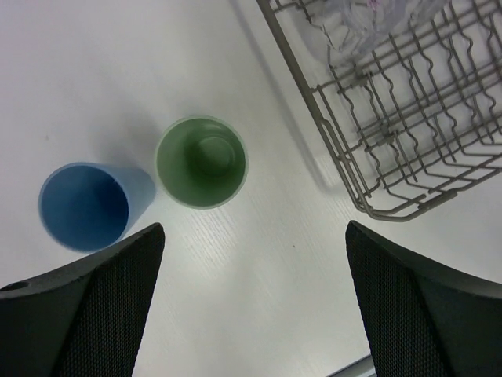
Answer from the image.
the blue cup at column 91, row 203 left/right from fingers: left: 18.9 cm
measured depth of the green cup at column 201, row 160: 40.5 cm
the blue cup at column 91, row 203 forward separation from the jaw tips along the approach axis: 13.4 cm
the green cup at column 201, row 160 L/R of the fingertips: left
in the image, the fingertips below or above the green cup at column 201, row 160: below
